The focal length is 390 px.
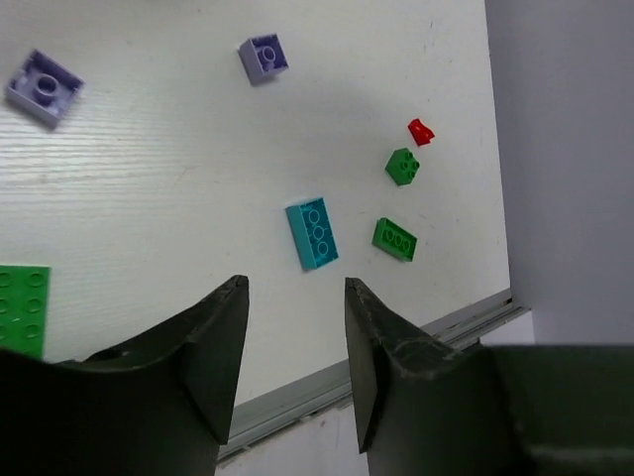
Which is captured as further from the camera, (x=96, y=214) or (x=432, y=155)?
(x=432, y=155)

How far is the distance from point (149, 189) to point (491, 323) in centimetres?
56.5

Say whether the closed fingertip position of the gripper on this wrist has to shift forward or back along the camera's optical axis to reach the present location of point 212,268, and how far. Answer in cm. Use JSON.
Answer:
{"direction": "forward", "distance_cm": 18.0}

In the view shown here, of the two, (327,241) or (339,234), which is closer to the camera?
(327,241)

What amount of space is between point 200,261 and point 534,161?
0.61 meters

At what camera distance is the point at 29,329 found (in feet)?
0.80

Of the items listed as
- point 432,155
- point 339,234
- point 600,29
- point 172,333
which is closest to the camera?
point 172,333

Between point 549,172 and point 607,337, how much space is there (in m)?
0.29

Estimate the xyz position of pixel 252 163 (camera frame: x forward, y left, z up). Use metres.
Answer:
(0.355, 0.052, 0.072)

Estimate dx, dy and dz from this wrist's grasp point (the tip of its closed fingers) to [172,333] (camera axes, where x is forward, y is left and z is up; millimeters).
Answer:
(-60, 26, -4)

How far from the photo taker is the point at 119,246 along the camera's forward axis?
28.4 centimetres

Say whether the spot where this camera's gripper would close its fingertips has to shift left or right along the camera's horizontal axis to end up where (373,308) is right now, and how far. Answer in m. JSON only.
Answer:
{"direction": "right", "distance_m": 0.023}

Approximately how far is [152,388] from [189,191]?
0.27m

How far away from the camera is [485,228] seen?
62.1 cm

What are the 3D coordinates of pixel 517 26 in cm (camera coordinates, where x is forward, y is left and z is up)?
(65.9, -35.7, 36.9)

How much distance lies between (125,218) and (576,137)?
2.198ft

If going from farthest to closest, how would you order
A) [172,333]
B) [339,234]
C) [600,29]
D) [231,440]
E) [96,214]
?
[600,29]
[339,234]
[231,440]
[96,214]
[172,333]

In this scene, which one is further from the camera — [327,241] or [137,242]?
[327,241]

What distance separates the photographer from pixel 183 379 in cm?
7.6

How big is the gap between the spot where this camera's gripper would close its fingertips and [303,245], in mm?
225

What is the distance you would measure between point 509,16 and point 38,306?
0.80 meters

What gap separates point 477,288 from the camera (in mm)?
601

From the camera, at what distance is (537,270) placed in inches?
27.17

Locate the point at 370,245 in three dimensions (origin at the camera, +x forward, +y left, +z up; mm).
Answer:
(452, -71, -4)

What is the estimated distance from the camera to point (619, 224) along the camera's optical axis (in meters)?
0.59

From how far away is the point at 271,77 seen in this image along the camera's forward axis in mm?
371

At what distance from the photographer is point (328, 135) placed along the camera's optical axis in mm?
415
